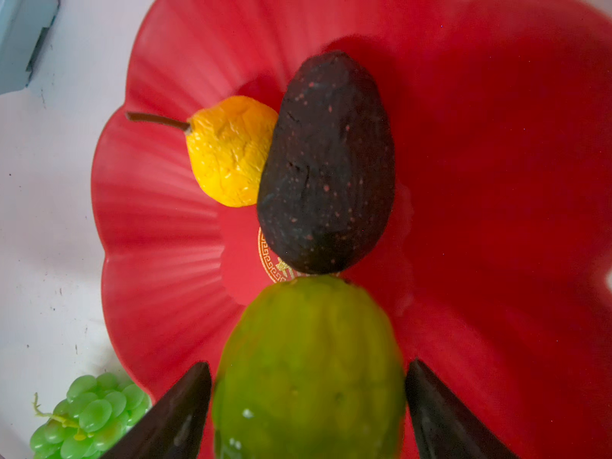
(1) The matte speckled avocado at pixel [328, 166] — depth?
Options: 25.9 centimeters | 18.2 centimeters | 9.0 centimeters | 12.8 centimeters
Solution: 9.0 centimeters
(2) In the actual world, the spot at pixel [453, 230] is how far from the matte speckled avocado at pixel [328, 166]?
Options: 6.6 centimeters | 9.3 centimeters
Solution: 6.6 centimeters
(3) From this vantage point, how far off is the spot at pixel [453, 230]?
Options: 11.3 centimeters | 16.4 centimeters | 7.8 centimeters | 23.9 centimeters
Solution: 11.3 centimeters
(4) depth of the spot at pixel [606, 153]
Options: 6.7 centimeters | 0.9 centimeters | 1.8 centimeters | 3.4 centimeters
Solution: 6.7 centimeters
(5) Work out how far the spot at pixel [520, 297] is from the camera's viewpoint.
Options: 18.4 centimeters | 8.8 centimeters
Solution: 8.8 centimeters
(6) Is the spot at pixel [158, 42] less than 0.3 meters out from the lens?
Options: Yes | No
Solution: Yes
